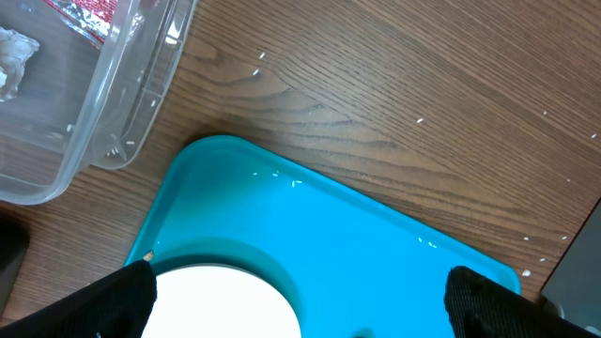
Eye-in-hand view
- horizontal and vertical fingertip correction for the tissue @ (20, 46): left by 20 cm; up by 6 cm
- the tissue @ (20, 46) forward offset from fingertips along the gripper's pointing direction: 16 cm
- the teal tray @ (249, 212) left or right of hand: left
- distance camera to the teal tray: 29 cm
